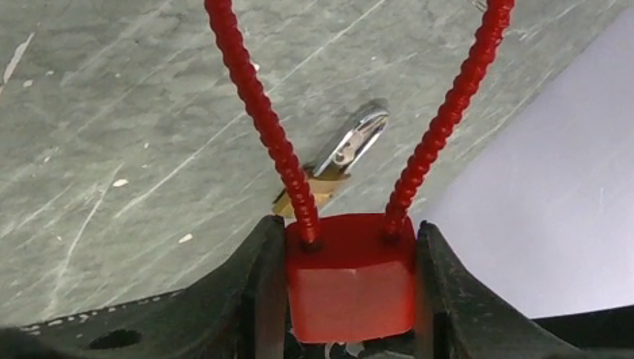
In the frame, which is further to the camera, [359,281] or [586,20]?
[586,20]

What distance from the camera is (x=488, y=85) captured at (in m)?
0.56

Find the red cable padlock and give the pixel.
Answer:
(354, 292)

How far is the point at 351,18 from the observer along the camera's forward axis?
0.33 meters

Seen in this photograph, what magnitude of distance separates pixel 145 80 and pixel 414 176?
0.596 ft

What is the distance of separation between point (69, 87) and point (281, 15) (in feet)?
0.34

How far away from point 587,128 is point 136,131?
600 millimetres

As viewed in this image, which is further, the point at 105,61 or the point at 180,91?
the point at 180,91

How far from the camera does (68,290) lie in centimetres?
38.9

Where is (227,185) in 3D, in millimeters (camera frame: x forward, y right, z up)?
(401, -59, -4)

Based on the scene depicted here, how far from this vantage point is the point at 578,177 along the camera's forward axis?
2.365 feet

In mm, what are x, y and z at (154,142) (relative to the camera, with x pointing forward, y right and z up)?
(317, -84, 20)

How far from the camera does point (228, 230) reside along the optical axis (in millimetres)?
461

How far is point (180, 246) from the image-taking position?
43.2 centimetres

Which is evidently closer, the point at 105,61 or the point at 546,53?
the point at 105,61

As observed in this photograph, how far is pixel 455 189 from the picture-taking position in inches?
32.23

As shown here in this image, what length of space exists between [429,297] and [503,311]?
0.077ft

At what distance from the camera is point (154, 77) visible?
277 millimetres
